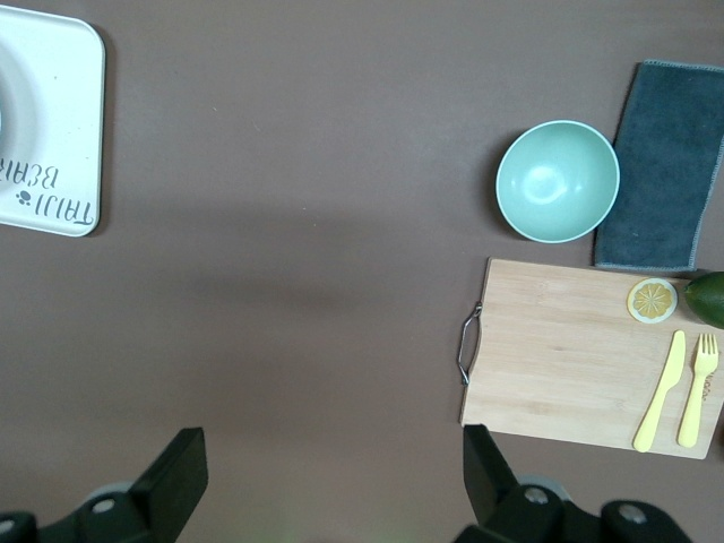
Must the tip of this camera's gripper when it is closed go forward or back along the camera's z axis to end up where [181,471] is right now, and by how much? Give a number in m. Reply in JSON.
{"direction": "back", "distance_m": 0.035}

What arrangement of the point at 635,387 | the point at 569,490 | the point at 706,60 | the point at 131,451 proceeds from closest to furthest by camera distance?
the point at 706,60 < the point at 635,387 < the point at 569,490 < the point at 131,451

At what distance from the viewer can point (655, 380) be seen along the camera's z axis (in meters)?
0.56

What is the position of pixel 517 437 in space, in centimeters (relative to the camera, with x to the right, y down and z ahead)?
(21.0, 22.5, 59.8)

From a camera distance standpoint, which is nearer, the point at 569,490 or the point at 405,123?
the point at 405,123

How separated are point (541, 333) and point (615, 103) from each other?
288mm

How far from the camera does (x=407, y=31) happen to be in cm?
50.5

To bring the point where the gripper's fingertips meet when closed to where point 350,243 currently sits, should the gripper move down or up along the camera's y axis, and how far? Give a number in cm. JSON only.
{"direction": "up", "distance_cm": 9.8}

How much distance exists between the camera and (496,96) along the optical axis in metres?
0.51

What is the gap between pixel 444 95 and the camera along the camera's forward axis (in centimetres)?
51.8

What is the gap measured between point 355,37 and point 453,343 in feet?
1.30

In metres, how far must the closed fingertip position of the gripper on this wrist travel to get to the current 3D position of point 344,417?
0.47

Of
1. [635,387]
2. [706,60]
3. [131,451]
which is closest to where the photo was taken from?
[706,60]

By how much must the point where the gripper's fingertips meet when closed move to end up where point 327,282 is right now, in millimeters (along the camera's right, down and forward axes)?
(-38, -48, 411)

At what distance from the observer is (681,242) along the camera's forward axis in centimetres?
53.1

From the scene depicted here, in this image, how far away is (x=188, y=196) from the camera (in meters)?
0.56

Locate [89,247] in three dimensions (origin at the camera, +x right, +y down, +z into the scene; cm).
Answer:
(-37.1, -3.5, 58.6)

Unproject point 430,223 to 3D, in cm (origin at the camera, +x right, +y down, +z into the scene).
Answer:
(8.3, -6.3, 55.1)

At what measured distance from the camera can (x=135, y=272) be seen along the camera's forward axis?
1.936 feet

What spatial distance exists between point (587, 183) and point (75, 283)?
0.68 metres

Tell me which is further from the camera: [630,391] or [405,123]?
[630,391]

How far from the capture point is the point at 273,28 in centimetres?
51.5

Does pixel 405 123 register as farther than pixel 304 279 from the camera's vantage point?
No

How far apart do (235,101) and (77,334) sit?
1.300ft

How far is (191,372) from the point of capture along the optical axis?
24.29 inches

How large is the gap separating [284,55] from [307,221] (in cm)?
19.9

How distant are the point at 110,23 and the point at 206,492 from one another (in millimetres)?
653
